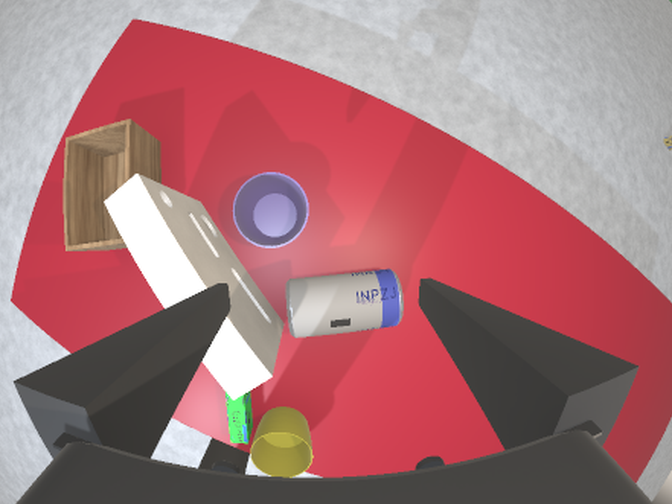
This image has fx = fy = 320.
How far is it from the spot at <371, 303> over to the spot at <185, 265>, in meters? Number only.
0.19
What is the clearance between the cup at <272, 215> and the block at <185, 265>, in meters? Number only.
0.03
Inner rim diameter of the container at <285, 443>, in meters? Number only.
0.07
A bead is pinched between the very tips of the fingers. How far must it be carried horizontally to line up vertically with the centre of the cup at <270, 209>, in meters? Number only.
0.08
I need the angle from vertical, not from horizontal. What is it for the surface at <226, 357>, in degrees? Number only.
90
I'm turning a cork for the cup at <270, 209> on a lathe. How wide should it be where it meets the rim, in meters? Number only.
0.07
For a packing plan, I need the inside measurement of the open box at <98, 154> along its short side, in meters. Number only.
0.09
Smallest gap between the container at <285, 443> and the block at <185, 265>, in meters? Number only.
0.09
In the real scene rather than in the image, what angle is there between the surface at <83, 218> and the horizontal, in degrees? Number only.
90
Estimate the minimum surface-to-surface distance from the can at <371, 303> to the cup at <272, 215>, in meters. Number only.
0.04
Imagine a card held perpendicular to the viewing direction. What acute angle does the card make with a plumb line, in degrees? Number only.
84
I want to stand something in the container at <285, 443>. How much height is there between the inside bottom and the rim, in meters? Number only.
0.06
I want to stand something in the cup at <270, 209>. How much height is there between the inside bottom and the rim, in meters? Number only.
0.06
